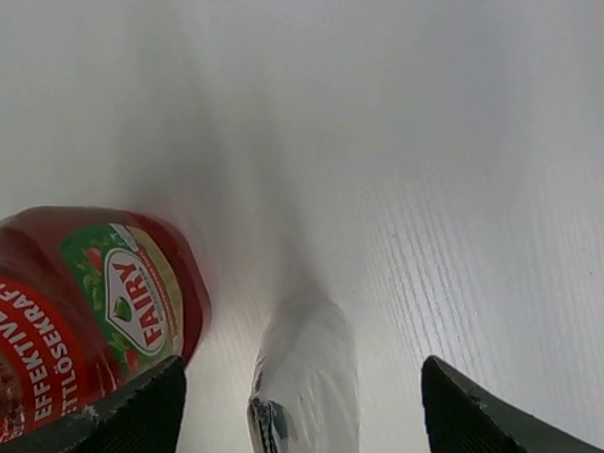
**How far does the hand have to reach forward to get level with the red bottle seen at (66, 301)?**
Along where the gripper points, the separation between its tips and the red bottle seen at (66, 301) is 0.014 m.

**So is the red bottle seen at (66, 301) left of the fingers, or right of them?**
Relative to the end effector, the red bottle seen at (66, 301) falls on the left.

